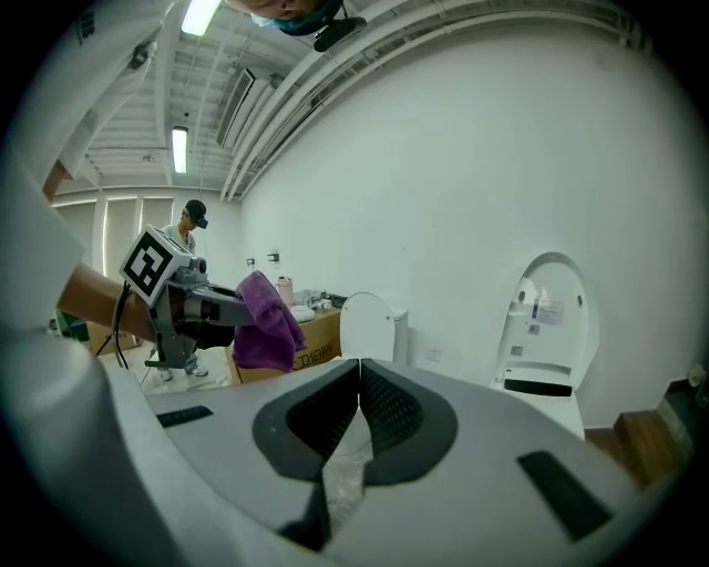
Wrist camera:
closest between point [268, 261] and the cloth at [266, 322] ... The cloth at [266, 322].
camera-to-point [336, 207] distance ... 49.9 inches.
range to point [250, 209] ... 110.1 inches.
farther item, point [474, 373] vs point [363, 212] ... Point [363, 212].
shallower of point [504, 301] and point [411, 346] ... Point [504, 301].
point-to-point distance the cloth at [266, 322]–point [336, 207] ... 49.5 inches.
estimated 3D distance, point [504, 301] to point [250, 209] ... 148.8 inches.
